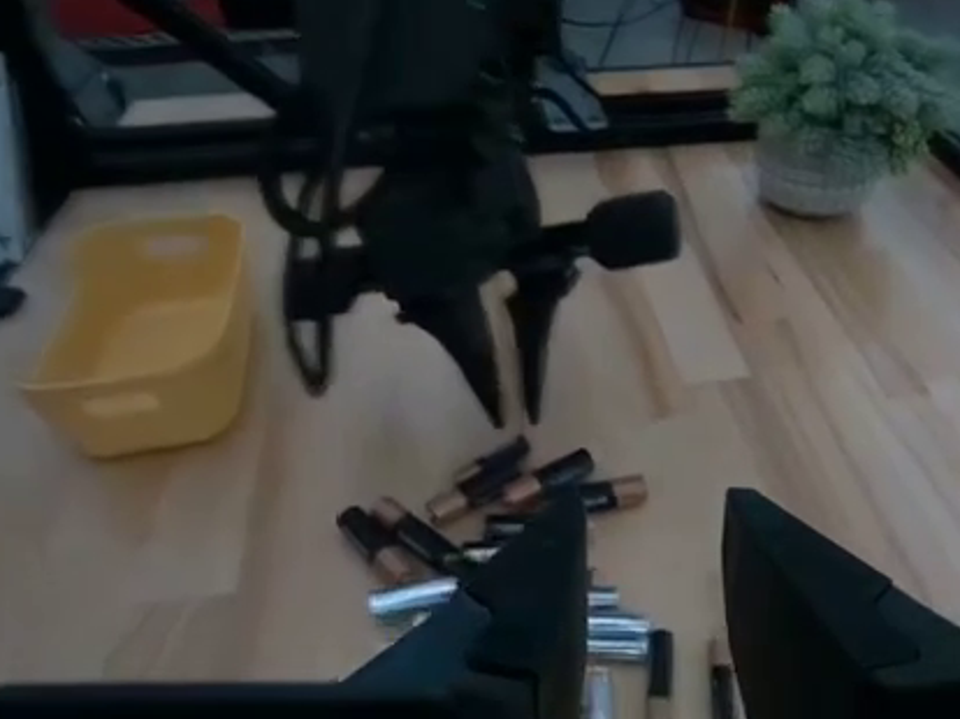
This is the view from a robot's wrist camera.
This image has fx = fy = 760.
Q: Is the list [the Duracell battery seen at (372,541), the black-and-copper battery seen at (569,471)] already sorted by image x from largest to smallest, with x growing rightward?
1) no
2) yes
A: 1
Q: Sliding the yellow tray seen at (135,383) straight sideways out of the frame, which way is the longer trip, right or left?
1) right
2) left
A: 1
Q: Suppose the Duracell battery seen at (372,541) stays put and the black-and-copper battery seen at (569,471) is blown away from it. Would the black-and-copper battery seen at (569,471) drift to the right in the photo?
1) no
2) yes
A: 2
